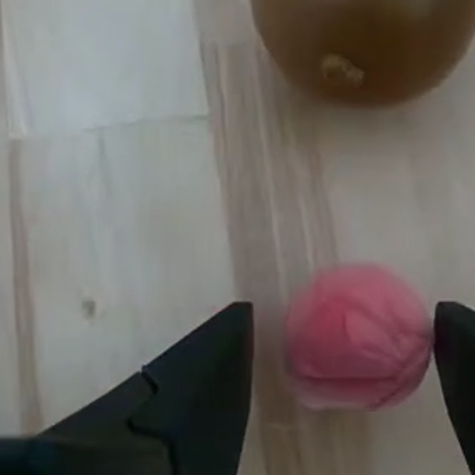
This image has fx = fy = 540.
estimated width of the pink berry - 0.029 m
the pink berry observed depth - 0.100 m
